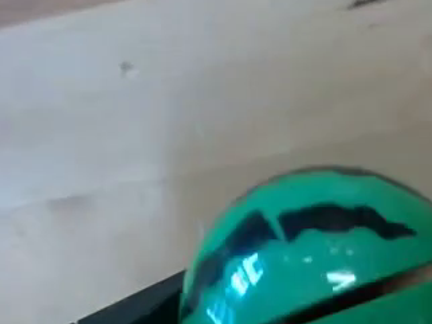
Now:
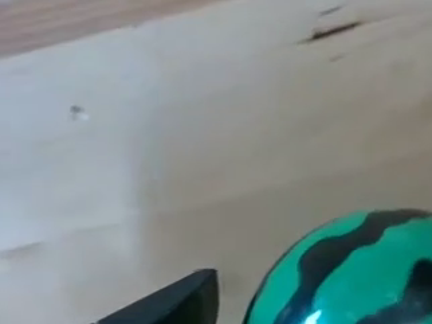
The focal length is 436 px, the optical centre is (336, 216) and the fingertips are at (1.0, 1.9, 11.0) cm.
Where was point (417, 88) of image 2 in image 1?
out of view
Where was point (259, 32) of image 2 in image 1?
out of view
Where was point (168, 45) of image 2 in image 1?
[217, 7]
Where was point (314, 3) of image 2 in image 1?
out of view
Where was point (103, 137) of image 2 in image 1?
[149, 94]
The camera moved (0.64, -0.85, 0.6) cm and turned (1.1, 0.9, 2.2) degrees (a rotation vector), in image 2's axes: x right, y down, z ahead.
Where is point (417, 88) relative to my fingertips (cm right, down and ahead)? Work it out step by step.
In image 1: out of view, so can't triangulate
Depth by eye ≈ 10.9 cm
Right of the camera = (x − centre x) × depth / focal length = (417 − 336) × 10.9 / 436 = 2.0 cm
Down from the camera = (y − centre y) × depth / focal length = (88 − 216) × 10.9 / 436 = -3.2 cm
From the fingertips = (right, down, depth) − fingertips = (2.0, -3.2, 10.9) − (1.0, 1.9, 11.0) = (1.0, -5.1, -0.1) cm
Between the fingers? no
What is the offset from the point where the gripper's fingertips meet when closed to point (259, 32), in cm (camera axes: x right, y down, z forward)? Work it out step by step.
In image 1: out of view, so can't triangulate
Depth by eye ≈ 10.6 cm
Right of the camera = (x − centre x) × depth / focal length = (259 − 336) × 10.6 / 436 = -1.9 cm
Down from the camera = (y − centre y) × depth / focal length = (32 − 216) × 10.6 / 436 = -4.5 cm
From the fingertips = (right, down, depth) − fingertips = (-1.9, -4.5, 10.6) − (1.0, 1.9, 11.0) = (-2.9, -6.4, -0.4) cm
Between the fingers? no
